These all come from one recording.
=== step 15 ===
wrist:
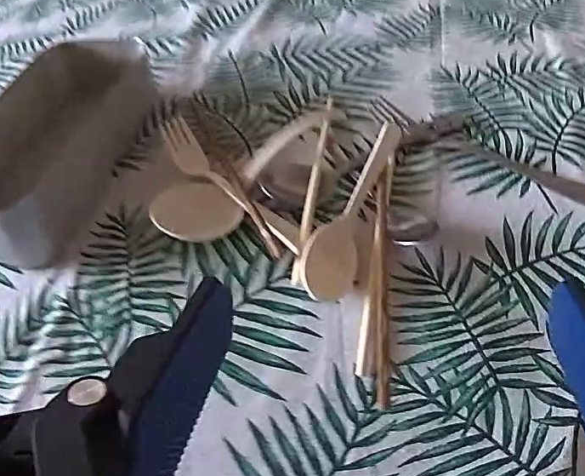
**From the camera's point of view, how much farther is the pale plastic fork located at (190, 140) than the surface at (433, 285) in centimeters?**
roughly 10 centimetres

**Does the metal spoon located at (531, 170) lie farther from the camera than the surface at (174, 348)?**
yes

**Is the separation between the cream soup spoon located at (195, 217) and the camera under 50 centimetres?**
yes

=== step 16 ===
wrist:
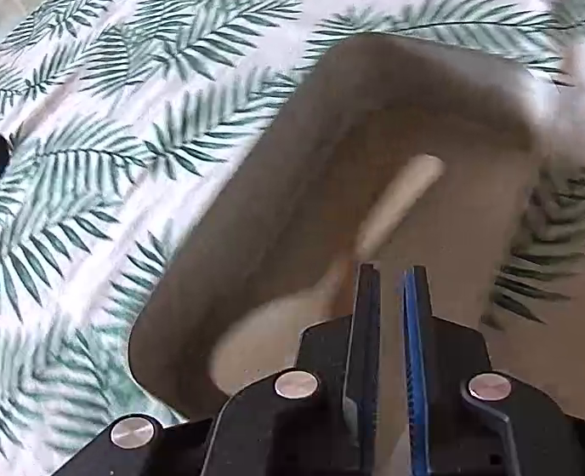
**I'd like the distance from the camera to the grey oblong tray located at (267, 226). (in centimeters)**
roughly 26 centimetres

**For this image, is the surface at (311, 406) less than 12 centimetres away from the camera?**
yes

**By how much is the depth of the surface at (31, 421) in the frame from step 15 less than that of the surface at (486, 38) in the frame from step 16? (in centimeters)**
23 centimetres

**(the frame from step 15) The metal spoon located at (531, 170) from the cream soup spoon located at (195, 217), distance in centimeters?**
roughly 22 centimetres

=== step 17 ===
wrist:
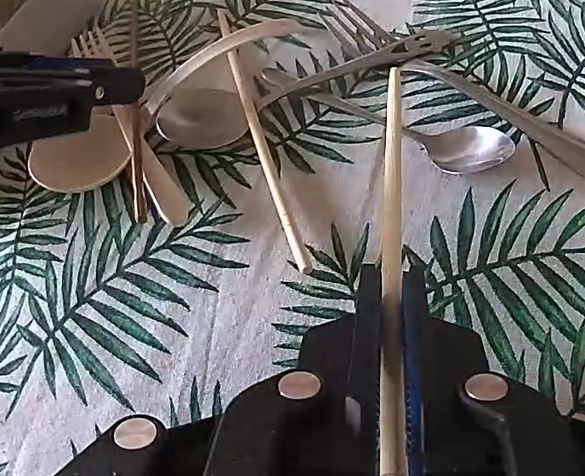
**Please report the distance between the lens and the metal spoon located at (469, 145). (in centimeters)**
roughly 23 centimetres

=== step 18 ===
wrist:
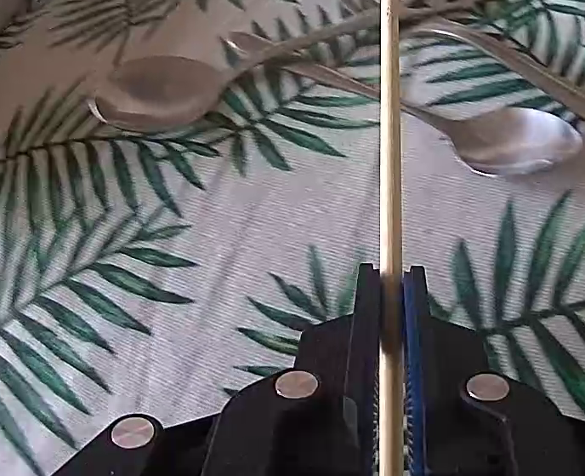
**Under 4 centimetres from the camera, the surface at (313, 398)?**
no

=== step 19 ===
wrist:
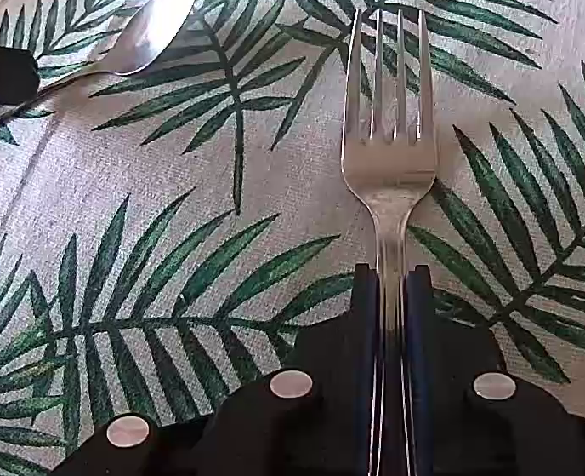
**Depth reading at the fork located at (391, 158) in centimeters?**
roughly 14 centimetres

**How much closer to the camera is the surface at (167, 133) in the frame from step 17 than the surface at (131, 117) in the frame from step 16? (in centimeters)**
10 centimetres

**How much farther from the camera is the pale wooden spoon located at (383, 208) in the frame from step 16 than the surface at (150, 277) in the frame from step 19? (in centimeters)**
11 centimetres

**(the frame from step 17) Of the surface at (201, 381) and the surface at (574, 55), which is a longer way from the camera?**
the surface at (574, 55)

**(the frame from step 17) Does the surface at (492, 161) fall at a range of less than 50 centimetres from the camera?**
yes

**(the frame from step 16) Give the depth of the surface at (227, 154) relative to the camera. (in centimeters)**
roughly 32 centimetres

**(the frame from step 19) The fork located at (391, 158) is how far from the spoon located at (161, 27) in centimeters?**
roughly 10 centimetres

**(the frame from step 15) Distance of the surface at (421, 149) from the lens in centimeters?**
roughly 36 centimetres

